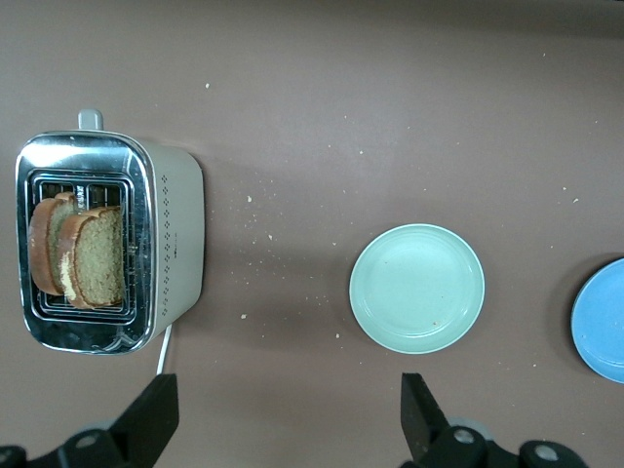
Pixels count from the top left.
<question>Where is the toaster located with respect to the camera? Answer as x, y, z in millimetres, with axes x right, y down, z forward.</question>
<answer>(-175, -62, 402)</answer>
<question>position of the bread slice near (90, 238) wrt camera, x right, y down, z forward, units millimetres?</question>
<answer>(-230, 0, 383)</answer>
